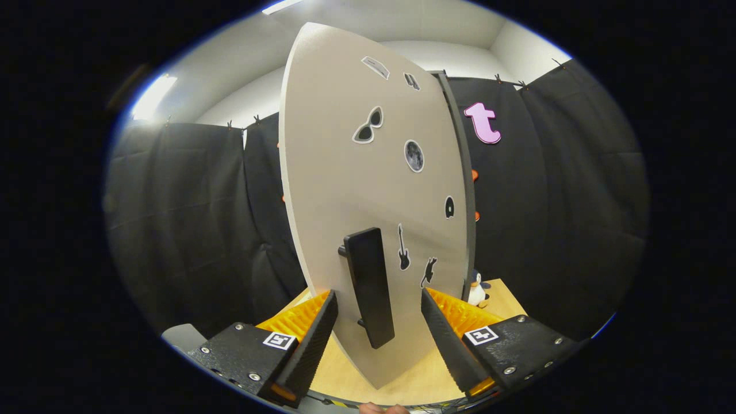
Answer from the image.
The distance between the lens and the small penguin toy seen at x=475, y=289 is 606 millimetres.
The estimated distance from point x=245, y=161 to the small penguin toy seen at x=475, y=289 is 1417 millimetres.
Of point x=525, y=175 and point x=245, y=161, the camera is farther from point x=245, y=161.
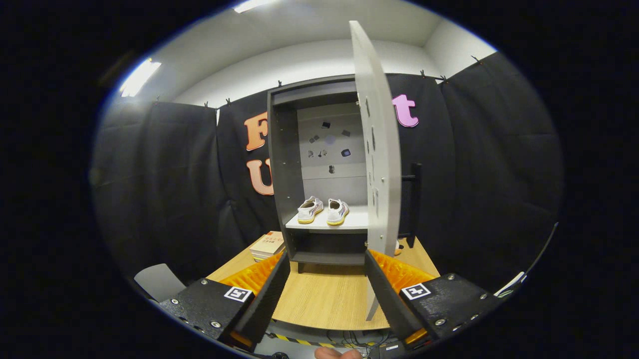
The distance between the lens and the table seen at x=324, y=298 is 498 millimetres.
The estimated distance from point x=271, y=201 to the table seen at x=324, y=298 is 755 millimetres.
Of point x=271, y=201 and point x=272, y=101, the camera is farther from point x=271, y=201.
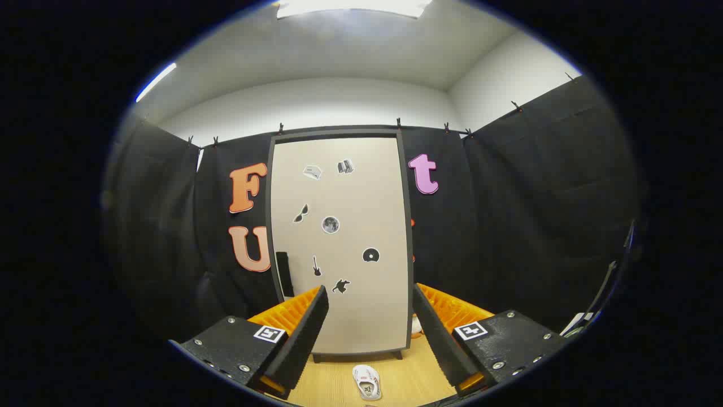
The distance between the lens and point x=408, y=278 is 417 millimetres.
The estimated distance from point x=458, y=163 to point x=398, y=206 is 879 millimetres.
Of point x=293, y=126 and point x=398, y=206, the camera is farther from point x=293, y=126.
